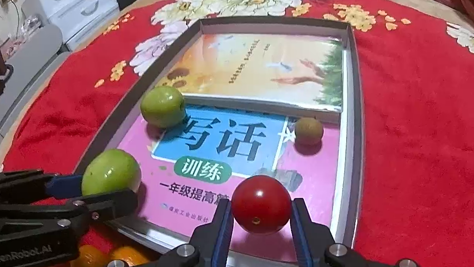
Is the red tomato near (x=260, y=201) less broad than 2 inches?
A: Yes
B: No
A
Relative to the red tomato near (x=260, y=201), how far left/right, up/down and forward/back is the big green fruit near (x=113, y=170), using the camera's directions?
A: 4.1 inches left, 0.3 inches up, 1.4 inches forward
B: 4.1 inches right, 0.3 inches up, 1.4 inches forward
A
